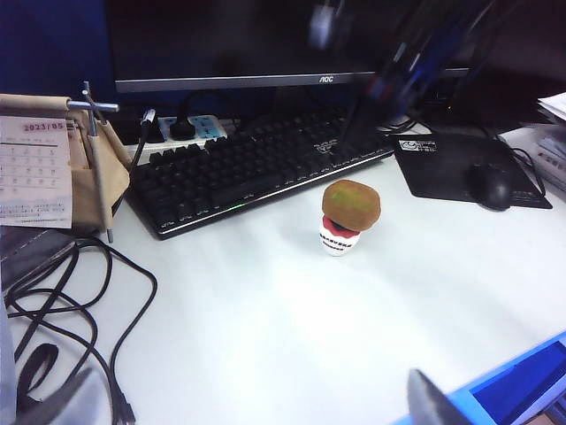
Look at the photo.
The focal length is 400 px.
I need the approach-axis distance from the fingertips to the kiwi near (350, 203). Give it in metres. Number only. 0.342
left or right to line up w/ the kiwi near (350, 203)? right
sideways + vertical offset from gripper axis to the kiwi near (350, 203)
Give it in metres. 0.074 to the right, then 0.132 down
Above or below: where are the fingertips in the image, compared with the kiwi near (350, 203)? below
